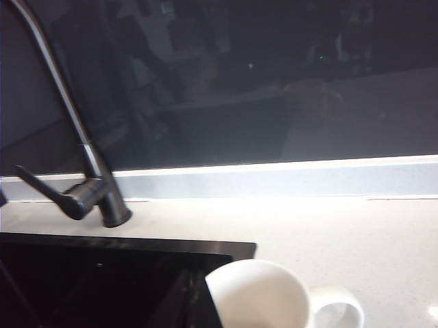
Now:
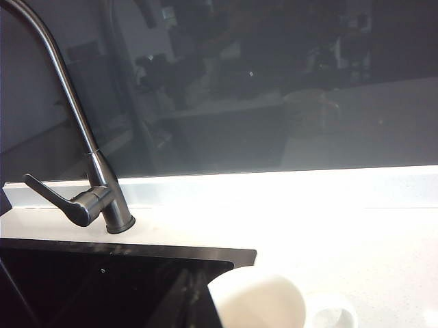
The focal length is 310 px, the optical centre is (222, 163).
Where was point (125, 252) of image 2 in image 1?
[121, 246]
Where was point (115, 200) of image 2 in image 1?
[110, 193]
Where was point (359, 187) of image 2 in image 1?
[362, 179]
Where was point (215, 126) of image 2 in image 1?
[213, 117]
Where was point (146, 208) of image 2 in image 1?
[143, 201]
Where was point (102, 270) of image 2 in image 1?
[98, 265]
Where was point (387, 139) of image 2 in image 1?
[391, 130]
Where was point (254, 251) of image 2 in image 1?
[254, 244]
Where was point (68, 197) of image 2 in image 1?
[61, 190]
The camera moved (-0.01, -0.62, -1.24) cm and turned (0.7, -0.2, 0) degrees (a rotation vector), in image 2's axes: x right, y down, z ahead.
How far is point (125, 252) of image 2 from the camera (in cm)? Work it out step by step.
Same point in image 1: (121, 246)
Lens distortion: small
Without the rotation = (121, 246) rotated by (-0.7, 0.2, 0) degrees = (122, 250)
Disparity in x = 122 − 125 = -3 px, too small to triangulate
Depth by eye ≈ 46.4 cm
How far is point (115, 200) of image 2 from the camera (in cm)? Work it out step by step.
Same point in image 1: (110, 193)
Lens distortion: small
Without the rotation = (110, 193) rotated by (-0.7, 0.2, 0) degrees = (111, 197)
Disparity in x = 111 − 115 = -4 px, too small to triangulate
Depth by eye ≈ 51.0 cm
